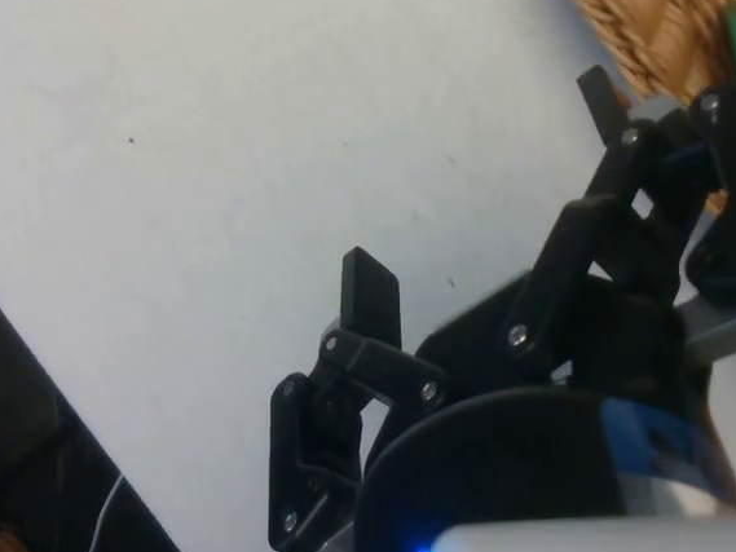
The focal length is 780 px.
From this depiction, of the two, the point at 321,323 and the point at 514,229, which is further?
the point at 321,323

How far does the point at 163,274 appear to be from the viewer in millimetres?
490

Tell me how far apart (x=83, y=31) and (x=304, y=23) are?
13.1cm

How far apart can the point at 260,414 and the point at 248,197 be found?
0.146 meters

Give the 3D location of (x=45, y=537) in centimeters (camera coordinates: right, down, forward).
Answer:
(-52.6, 42.7, 129.5)

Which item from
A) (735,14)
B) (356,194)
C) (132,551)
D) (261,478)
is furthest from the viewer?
(132,551)

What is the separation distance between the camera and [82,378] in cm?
54.1

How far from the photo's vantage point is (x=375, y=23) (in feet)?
1.305

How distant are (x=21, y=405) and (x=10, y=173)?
826 millimetres

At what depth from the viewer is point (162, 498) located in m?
0.561

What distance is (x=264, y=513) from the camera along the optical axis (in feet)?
1.768

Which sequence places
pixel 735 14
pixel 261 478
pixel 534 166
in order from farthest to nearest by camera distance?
pixel 261 478 → pixel 534 166 → pixel 735 14

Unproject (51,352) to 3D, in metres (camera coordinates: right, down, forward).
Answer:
(-0.216, 0.052, 0.541)

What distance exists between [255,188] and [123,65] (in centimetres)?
9.9

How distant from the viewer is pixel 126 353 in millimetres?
522

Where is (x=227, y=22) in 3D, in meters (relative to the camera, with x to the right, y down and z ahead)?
(-0.074, -0.134, 0.420)

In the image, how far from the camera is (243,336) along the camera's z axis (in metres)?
0.490

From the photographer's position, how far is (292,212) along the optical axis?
0.449m

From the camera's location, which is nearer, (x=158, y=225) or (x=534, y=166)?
(x=534, y=166)

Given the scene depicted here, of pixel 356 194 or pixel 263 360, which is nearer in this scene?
pixel 356 194

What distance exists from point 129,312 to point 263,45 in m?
0.197

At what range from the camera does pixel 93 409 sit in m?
0.549

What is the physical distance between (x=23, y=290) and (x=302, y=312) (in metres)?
0.197
